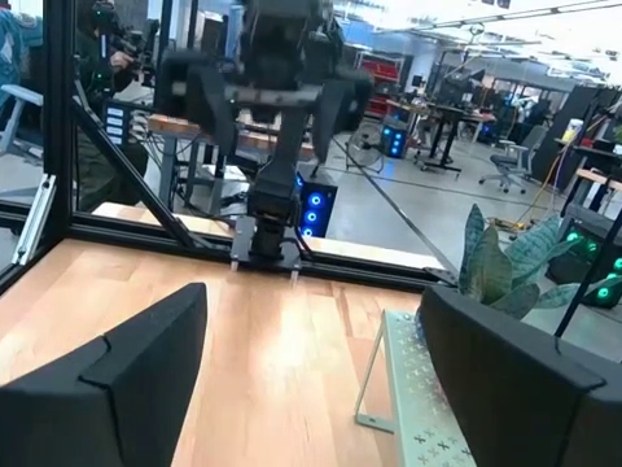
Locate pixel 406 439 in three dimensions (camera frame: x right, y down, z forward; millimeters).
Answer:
(62, 136, 283)

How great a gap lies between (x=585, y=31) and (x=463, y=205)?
92.40 inches

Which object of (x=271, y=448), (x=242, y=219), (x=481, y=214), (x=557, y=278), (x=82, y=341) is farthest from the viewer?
(x=557, y=278)

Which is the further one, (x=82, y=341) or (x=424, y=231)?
(x=424, y=231)

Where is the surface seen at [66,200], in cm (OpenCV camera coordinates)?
(-40.5, -5.5, 66.5)

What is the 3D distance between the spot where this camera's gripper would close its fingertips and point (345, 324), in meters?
0.552

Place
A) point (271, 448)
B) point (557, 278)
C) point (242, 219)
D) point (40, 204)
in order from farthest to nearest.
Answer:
point (557, 278) → point (242, 219) → point (40, 204) → point (271, 448)

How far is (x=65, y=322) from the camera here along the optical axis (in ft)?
1.641

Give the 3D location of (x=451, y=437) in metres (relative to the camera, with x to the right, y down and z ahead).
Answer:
(0.095, 0.138, 0.292)

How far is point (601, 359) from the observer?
71mm

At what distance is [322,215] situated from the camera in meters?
2.900

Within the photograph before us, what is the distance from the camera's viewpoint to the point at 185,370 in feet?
0.286

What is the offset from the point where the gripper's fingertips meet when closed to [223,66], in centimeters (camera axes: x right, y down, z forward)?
(-7.8, -16.1, 24.5)

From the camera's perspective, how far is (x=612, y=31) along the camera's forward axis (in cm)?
472.8

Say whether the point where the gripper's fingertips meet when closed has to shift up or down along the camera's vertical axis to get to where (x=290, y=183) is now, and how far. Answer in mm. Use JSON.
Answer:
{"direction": "up", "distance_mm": 99}

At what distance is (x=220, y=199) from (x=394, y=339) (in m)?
2.926

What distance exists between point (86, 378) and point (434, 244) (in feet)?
11.414

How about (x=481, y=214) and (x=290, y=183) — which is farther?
(x=290, y=183)

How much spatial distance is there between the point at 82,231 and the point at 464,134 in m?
5.353

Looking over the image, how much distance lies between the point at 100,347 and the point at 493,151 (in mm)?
5790

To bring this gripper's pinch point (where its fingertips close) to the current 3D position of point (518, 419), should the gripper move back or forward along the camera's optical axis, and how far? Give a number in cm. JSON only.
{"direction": "back", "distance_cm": 3.7}

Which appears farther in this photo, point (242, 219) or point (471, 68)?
point (471, 68)

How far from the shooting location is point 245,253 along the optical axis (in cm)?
73.7

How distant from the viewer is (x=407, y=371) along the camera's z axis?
13.73 inches

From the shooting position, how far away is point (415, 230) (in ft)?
11.420

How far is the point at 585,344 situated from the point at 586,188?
1.608 metres

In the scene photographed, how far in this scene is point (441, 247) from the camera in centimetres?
341.1
